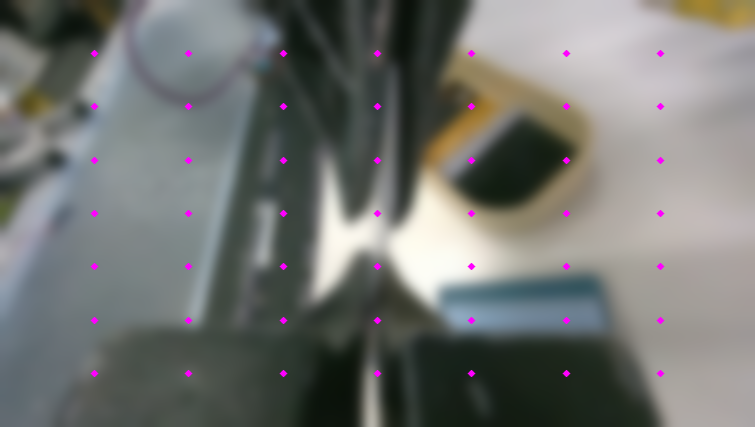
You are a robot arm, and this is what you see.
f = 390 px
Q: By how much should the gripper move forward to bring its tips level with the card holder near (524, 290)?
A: 4.0cm
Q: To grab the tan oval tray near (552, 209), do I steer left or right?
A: right
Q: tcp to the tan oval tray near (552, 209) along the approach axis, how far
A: 8.6cm
